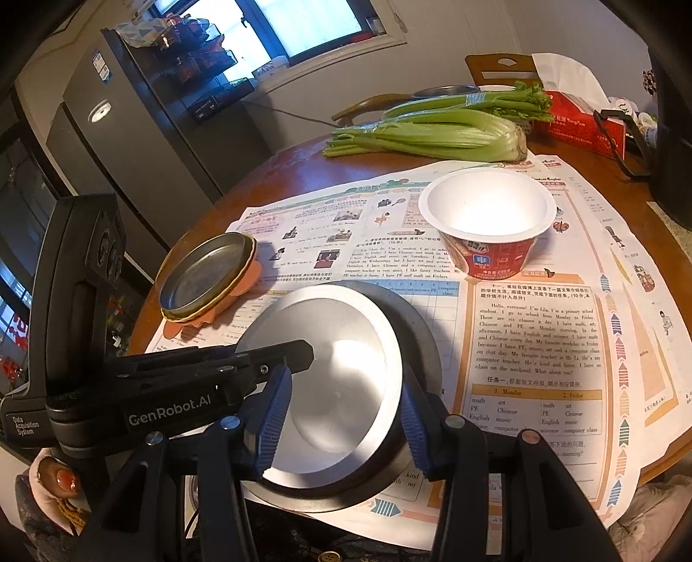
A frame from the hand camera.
Compute the depth of pixel (x=296, y=414) in camera coordinates. Reply in plain English.
It's roughly 158mm from the lens.

Compute the depth of pixel (x=421, y=372) in camera coordinates. Reply in plain English.
It's roughly 122mm from the lens.

Compute the depth of pixel (x=321, y=146) in camera coordinates. Reply in plain English.
It's roughly 604mm from the lens.

Compute the depth of pixel (x=412, y=275) in camera coordinates. Reply in plain English.
It's roughly 217mm from the lens.

Compute the depth of pixel (x=244, y=157) in camera coordinates. Reply in plain English.
It's roughly 1124mm from the lens.

Compute the depth of pixel (x=327, y=460) in camera coordinates. Reply in plain English.
It's roughly 129mm from the lens.

How far from the camera would you say pixel (x=128, y=362) is? Reply in plain English.
I'd estimate 115mm.

